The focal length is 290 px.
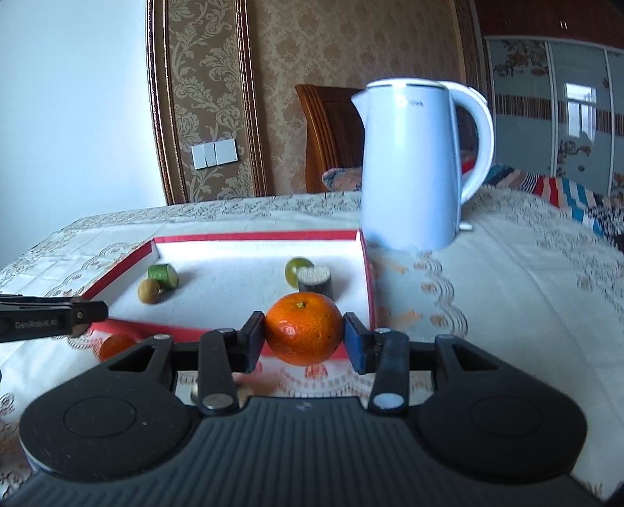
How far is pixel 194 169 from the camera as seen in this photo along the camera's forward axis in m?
0.99

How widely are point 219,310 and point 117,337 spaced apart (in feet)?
0.37

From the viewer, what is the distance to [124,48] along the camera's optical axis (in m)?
0.71

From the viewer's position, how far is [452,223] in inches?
14.84

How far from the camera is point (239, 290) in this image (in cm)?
32.2

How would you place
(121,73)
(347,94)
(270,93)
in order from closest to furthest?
(121,73) < (270,93) < (347,94)

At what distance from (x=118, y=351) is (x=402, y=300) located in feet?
0.89

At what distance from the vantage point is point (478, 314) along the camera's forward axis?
0.24 m

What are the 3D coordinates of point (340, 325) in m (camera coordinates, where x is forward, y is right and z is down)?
(0.130, 0.017, 0.036)

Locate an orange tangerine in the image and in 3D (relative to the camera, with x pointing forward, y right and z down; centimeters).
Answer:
(304,330), at (12.1, 0.1, 3.6)

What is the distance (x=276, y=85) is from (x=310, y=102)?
0.553 ft

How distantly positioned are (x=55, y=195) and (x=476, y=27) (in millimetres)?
3812

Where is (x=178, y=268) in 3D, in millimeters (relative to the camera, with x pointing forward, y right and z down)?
(385, -176, 30)

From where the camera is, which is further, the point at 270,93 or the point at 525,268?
the point at 270,93

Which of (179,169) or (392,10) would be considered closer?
(179,169)

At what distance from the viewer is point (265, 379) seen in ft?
0.68

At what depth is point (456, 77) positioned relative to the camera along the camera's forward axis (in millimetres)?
1967

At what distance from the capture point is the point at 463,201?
1.240ft
